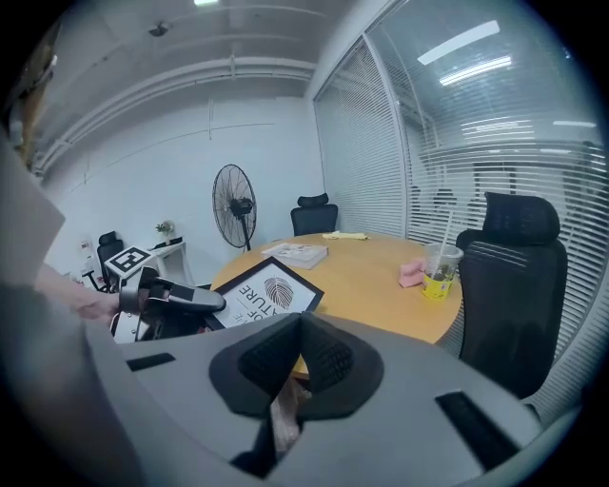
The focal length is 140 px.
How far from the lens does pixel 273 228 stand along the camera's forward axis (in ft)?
5.997

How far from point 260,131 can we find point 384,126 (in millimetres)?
1536

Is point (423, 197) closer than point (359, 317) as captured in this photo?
No

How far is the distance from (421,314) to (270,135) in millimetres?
2168

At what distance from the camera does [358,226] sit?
1.257 meters

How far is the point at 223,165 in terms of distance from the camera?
1537 millimetres

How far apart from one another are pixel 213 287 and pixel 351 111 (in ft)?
5.114

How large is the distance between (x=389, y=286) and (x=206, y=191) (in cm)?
202.5

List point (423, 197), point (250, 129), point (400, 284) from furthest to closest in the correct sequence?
point (250, 129), point (423, 197), point (400, 284)

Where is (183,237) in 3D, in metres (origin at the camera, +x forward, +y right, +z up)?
(1.550, -1.571, 0.048)

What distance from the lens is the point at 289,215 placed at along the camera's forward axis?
1.841 meters

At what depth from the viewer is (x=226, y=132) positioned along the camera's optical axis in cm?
146.3

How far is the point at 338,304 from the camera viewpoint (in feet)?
1.068

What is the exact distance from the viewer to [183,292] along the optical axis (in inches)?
6.20

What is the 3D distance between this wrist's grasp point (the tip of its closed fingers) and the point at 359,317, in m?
0.239

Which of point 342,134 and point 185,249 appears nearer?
point 342,134

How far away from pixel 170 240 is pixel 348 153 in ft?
7.412

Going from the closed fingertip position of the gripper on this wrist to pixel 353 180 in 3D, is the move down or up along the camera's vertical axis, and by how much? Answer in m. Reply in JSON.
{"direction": "up", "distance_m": 0.596}

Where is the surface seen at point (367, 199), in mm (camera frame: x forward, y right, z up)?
(1074, 513, 335)

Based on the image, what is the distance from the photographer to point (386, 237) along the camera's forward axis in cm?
83.4

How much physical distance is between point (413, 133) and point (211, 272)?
2.450 meters

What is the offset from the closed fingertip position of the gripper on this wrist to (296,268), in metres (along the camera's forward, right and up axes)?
(0.437, -0.022, -0.054)

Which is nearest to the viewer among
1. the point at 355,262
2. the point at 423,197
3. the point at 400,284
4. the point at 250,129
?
the point at 400,284

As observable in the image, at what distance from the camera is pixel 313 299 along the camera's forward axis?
0.299m

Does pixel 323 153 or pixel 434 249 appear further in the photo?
pixel 323 153

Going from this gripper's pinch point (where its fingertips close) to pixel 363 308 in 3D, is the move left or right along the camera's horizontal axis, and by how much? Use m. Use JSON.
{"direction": "right", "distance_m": 0.143}

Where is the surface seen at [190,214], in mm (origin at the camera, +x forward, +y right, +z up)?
(1537, -1437, 337)
